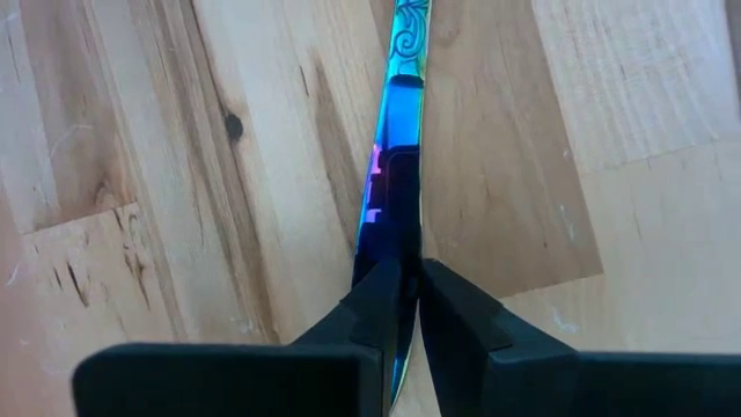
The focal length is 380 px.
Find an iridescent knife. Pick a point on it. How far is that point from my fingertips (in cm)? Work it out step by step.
Where the fingertips would meet: at (408, 278), depth ≈ 11.0 cm
Iridescent knife: at (389, 227), depth ≈ 9.8 cm
Forward = object depth - fingertip depth = 9.8 - 11.0 = -1.2 cm
Right of the fingertips ≈ -0.6 cm
Down from the fingertips ≈ -1.5 cm
Straight-line distance = √(forward² + right² + down²) = √((-1.2)² + (-0.6)² + (-1.5)²) = 2.0 cm
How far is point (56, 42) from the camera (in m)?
0.110
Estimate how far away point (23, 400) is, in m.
0.118
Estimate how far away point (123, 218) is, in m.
0.111
